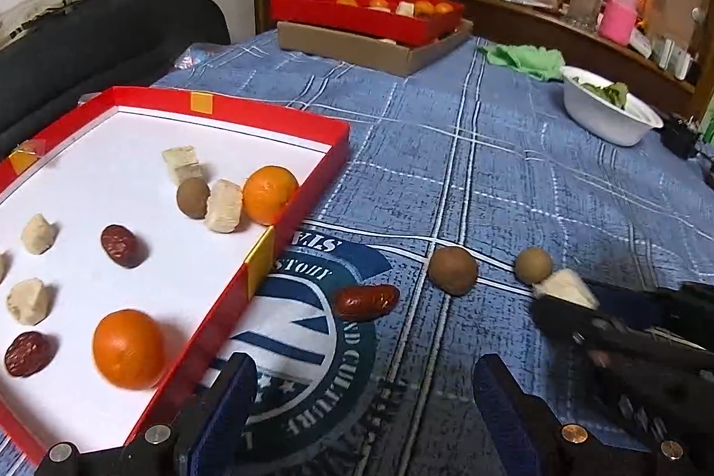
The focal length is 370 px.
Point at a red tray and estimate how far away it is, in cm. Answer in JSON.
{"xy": [312, 6], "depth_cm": 39.6}
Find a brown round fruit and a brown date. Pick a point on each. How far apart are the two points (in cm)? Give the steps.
Brown round fruit: at (453, 268), depth: about 17.2 cm
Brown date: at (355, 303), depth: about 16.3 cm
Offset in the image plane: about 5.0 cm
Depth offset = 17.2 - 16.3 = 0.9 cm
Total distance = sqrt(offset in the image plane^2 + depth offset^2) = sqrt(5.0^2 + 0.9^2) = 5.1 cm
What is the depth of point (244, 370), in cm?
10.1
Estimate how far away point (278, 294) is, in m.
0.17
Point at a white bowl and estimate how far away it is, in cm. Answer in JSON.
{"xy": [621, 127], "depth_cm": 31.3}
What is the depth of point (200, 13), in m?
0.95
